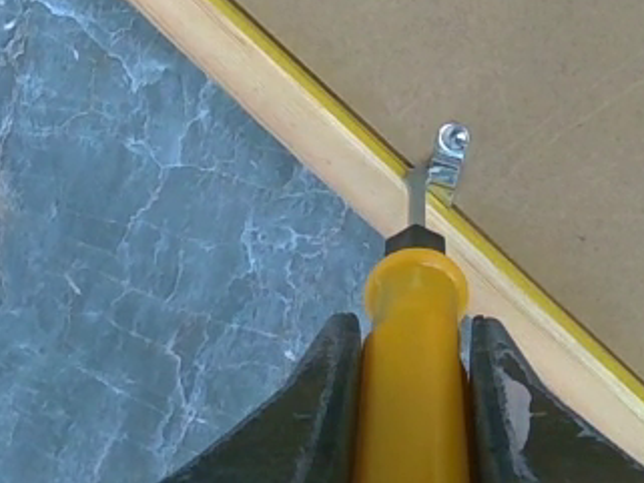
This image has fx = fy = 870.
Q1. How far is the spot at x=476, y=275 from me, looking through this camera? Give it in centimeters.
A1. Around 21.5 centimeters.

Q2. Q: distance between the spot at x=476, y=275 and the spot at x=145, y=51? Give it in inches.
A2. Around 4.4 inches.

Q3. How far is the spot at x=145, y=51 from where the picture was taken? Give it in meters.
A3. Around 0.249 meters.

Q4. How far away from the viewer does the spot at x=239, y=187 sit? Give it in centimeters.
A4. Around 25.1 centimeters.

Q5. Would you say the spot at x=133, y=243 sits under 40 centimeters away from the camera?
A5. Yes.

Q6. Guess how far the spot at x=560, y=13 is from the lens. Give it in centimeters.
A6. Around 19.9 centimeters.

